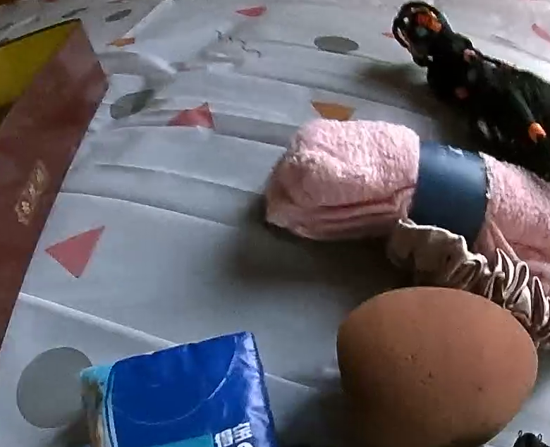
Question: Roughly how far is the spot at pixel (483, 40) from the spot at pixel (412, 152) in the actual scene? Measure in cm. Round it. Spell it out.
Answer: Twenty-five centimetres

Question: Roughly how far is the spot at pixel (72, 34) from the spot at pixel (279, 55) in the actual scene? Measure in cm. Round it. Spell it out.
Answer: Thirteen centimetres

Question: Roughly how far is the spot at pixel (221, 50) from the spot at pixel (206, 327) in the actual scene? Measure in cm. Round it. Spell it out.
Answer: Twenty-two centimetres

